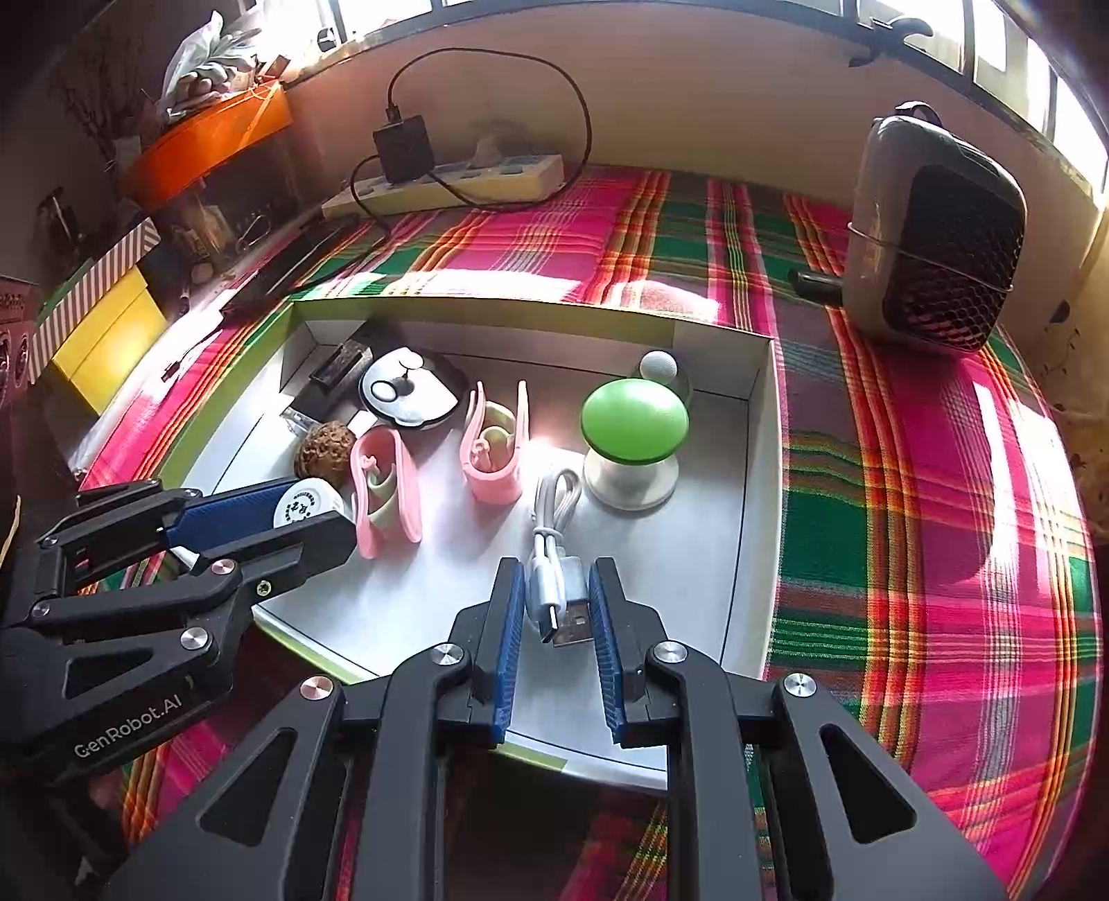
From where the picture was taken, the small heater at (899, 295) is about 5.9 inches away.
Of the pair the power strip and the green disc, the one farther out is the power strip.
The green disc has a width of 1.3 inches.
